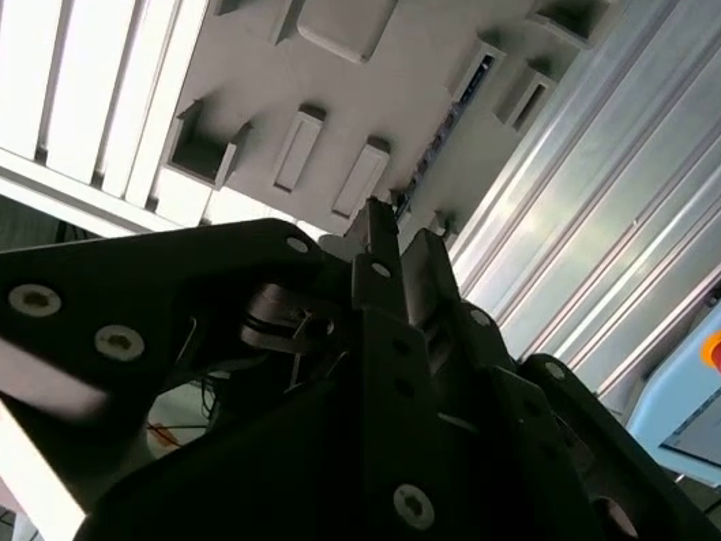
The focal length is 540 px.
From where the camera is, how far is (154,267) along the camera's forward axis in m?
0.090

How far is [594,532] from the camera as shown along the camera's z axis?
75 millimetres

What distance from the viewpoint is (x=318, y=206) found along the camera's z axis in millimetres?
376

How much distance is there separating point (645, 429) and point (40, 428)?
0.466 metres

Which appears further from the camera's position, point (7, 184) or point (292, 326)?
point (7, 184)

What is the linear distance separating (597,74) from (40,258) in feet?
1.114

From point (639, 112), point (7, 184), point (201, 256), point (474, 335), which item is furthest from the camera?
point (7, 184)

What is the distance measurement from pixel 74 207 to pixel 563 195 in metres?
0.349

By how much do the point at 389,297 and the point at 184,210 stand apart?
30.8 cm

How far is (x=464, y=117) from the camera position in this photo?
0.343m

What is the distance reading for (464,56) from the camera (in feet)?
1.064

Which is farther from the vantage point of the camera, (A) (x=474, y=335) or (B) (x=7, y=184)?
(B) (x=7, y=184)

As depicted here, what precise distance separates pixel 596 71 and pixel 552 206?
91 mm

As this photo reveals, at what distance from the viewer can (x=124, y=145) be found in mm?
367

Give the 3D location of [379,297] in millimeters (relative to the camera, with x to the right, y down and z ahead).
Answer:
(4, 6, 114)

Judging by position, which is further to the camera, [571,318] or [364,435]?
[571,318]

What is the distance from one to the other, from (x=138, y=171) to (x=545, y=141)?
10.92 inches

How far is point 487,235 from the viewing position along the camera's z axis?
391mm

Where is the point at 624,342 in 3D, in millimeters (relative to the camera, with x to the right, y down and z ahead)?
(214, 58, 434)

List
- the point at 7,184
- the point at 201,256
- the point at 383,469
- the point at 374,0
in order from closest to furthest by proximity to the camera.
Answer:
the point at 383,469 → the point at 201,256 → the point at 374,0 → the point at 7,184

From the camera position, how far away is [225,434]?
0.072 meters

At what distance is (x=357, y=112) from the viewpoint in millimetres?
343

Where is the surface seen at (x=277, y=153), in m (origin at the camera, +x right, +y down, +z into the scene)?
(-0.055, -0.077, 0.359)
